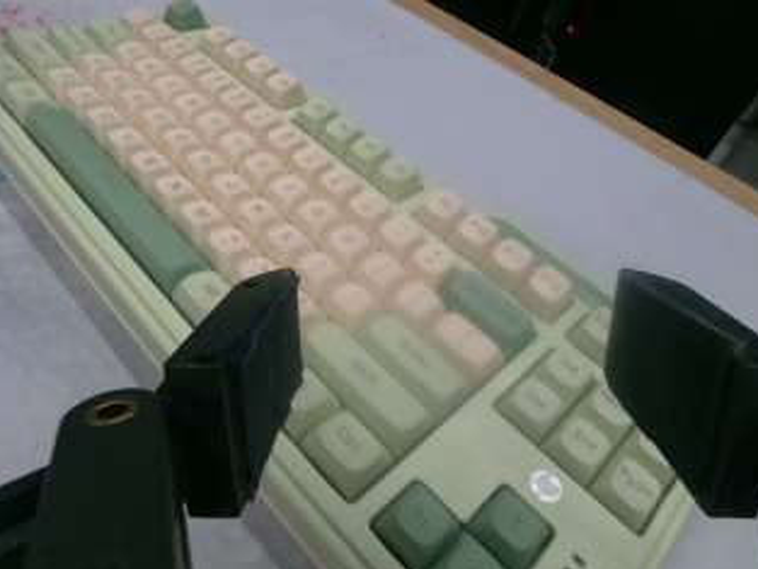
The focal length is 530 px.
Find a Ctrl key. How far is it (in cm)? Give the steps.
Position in the image: (352, 458)
Edges: (319, 427), (372, 480)
Size in the image = √((372 - 319)² + (480 - 427)²) = 75 px
True size ≈ 2.1 cm
Distance = focal length × true size / size in the image = 530 × 2.1 / 75 = 14.8 cm
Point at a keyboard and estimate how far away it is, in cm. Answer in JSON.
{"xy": [466, 466], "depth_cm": 16.0}
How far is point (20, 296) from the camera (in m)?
0.190
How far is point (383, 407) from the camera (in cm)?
16.0
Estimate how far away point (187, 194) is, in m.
0.206
